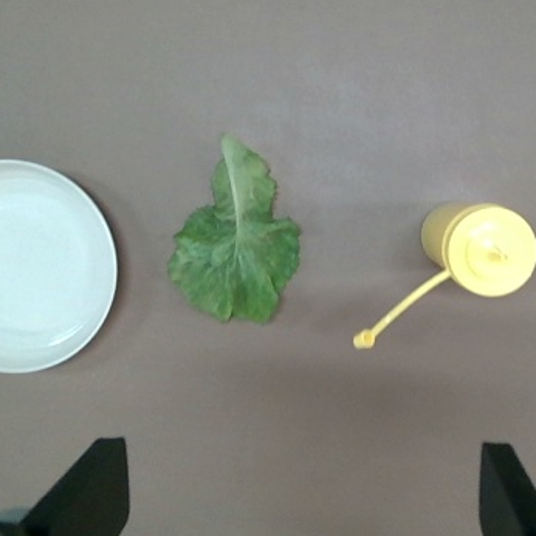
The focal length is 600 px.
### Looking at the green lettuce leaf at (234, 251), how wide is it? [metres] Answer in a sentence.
The width of the green lettuce leaf at (234, 251) is 0.110 m.

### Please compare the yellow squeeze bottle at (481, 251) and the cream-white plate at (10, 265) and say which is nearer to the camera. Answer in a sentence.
Looking at the yellow squeeze bottle at (481, 251) and the cream-white plate at (10, 265), what sits nearer the lens is the yellow squeeze bottle.

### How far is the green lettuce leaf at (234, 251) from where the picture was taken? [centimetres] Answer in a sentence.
From the viewpoint of this photo, the green lettuce leaf at (234, 251) is 55.5 cm away.

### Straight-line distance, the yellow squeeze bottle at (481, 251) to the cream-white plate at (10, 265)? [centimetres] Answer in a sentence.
The direct distance between the yellow squeeze bottle at (481, 251) and the cream-white plate at (10, 265) works out to 44.5 cm.

